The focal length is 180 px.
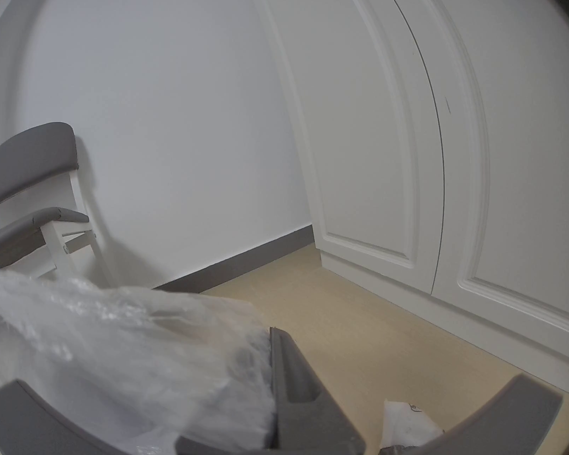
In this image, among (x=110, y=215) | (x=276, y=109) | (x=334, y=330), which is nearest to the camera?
(x=334, y=330)

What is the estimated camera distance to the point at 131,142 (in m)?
0.457

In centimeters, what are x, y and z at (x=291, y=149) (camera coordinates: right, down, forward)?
(3.3, -34.7, 77.7)

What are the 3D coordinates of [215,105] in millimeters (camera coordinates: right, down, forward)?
(-249, -465, 582)

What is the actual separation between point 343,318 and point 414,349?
0.611 feet

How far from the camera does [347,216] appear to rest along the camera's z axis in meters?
0.474

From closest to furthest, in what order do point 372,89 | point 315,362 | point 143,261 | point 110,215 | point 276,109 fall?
point 372,89
point 315,362
point 110,215
point 143,261
point 276,109

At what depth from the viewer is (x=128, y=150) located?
17.99 inches

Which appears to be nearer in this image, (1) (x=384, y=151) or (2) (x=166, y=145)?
(1) (x=384, y=151)

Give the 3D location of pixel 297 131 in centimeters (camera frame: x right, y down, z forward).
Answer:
(4.3, -28.7, 51.5)

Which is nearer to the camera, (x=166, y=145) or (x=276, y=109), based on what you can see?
(x=166, y=145)

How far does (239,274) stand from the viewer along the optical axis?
74.7 cm

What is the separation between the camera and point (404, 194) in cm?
31.9

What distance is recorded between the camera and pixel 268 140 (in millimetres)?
717

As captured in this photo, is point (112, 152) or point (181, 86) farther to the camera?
point (181, 86)

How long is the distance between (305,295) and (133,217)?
642 millimetres

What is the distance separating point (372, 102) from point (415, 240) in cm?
28.0

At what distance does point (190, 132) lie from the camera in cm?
55.8

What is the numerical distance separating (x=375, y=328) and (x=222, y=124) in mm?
805

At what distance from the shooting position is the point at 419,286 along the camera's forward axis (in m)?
0.335

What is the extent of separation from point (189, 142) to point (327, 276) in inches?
26.87

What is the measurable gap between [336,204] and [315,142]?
0.180 m

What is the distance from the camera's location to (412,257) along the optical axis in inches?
13.39
